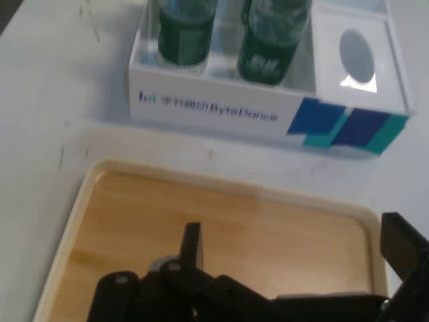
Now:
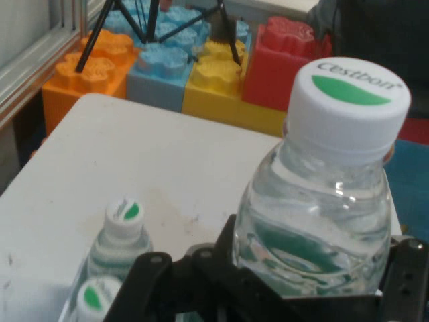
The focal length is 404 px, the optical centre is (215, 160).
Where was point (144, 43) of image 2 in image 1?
out of view
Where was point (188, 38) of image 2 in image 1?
out of view
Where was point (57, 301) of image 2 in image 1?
[132, 12]
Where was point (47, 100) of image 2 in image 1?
out of view
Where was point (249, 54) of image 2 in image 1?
out of view
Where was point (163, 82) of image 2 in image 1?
out of view
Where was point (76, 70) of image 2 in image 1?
out of view
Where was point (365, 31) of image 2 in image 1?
out of view
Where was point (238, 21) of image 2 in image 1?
out of view
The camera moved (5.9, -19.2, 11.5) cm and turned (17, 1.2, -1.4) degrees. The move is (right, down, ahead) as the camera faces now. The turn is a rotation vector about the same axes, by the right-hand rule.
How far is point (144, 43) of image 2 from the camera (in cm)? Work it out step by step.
In image 1: out of view, so can't triangulate
Depth ~ 114.6 cm
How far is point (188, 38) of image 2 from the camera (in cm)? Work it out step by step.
In image 1: out of view, so can't triangulate
Depth ~ 118.6 cm
